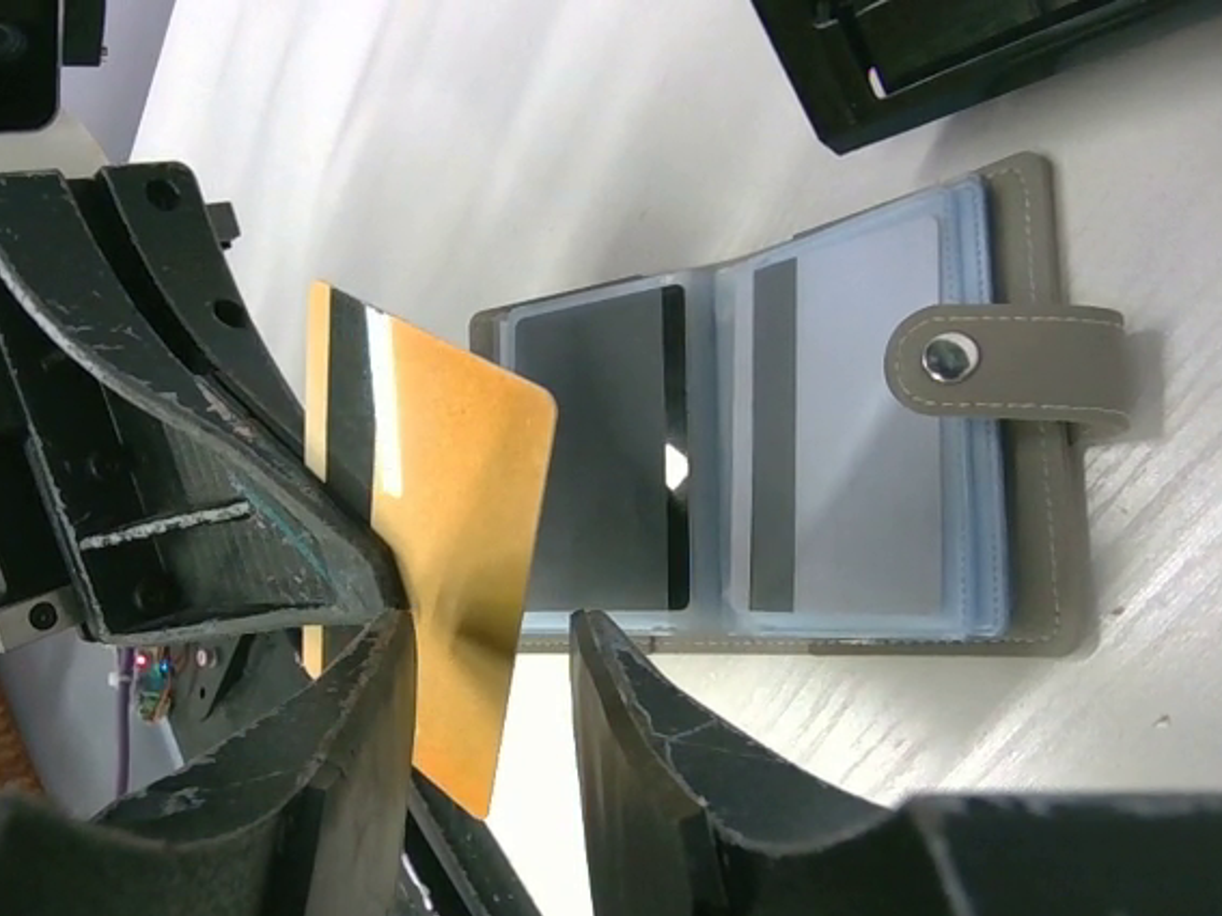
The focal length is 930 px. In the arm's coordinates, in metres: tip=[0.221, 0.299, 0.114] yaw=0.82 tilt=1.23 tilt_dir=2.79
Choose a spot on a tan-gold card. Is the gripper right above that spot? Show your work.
Tan-gold card: pixel (432, 425)
Going straight down, the gripper lands at: (489, 625)
Gap right in the image ~ 0.002 m
Gap up in the image ~ 0.030 m
Image right, in the arm's axes = (cos(yaw), sin(yaw)) = (cos(0.82), sin(0.82)) = (0.682, 0.731)
Image up, in the arm's axes = (-sin(yaw), cos(yaw)) = (-0.731, 0.682)
Move = gap right * image right + gap up * image up = 0.002 * (0.682, 0.731) + 0.030 * (-0.731, 0.682) = (-0.021, 0.022) m
Target = tip + move = (0.221, 0.299) + (-0.021, 0.022) = (0.200, 0.321) m
Distance to move = sqrt((-0.021)**2 + 0.022**2) = 0.030 m
Lined up (within 0.02 m)? 0.030 >= 0.02, so no
